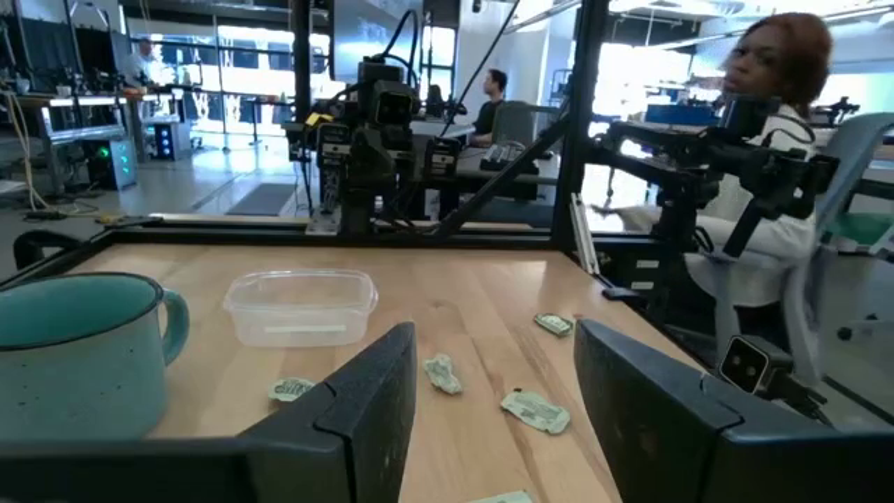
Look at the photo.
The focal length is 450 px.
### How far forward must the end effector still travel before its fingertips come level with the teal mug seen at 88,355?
Something like 5.3 inches.

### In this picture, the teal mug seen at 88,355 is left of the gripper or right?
My answer: left.

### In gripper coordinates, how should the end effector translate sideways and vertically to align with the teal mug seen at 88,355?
You'd move 9.0 inches left and 3.7 inches down.

